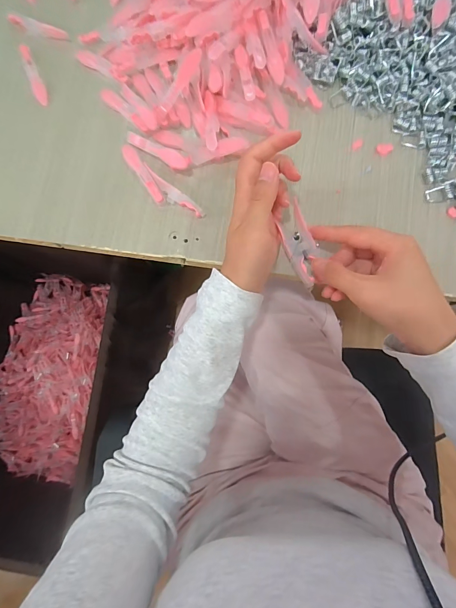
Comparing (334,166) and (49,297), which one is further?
(49,297)

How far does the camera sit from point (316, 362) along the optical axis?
0.370 meters

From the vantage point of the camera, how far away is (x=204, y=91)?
0.322m

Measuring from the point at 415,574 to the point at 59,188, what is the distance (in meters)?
0.420

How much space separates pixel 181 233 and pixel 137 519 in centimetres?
24.0

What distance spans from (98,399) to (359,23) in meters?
0.684

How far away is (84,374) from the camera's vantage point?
2.830 ft

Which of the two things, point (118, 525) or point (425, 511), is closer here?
point (118, 525)

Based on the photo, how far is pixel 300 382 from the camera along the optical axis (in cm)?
36.3

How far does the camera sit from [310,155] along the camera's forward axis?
320 mm

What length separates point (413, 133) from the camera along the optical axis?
0.312m

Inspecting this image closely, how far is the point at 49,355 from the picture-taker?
0.877 meters

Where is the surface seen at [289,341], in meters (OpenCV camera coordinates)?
(0.069, 0.042, 0.360)

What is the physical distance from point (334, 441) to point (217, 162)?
33.8 cm

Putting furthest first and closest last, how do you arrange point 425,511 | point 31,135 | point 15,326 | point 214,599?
point 15,326 > point 425,511 > point 31,135 > point 214,599

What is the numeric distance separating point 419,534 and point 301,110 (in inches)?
18.69

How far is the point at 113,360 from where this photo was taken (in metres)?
0.652

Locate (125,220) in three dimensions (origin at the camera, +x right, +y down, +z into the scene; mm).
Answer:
(-102, -84, 321)

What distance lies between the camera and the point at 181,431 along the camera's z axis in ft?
0.889

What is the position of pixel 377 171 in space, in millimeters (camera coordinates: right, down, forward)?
(147, -129, 314)

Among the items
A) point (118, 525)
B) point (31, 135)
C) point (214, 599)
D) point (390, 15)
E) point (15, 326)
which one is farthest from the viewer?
point (15, 326)

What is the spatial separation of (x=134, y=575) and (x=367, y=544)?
0.155 meters

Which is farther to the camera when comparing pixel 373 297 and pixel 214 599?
pixel 373 297
